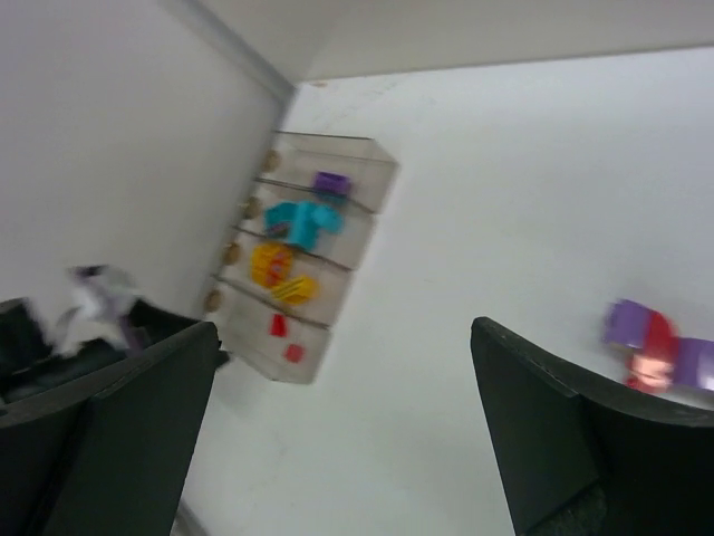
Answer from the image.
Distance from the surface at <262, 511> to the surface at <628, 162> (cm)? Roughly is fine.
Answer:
56 centimeters
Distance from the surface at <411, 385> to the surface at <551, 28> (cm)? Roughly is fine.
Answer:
39 centimeters
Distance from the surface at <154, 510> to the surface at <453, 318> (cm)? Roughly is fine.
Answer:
39 centimeters
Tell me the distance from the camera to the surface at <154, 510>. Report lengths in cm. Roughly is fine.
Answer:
10 centimeters
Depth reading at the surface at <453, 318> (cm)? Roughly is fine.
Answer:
46 centimeters
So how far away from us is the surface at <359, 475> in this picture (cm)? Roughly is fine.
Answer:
48 centimeters
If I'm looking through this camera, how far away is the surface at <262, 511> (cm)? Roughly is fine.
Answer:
55 centimeters
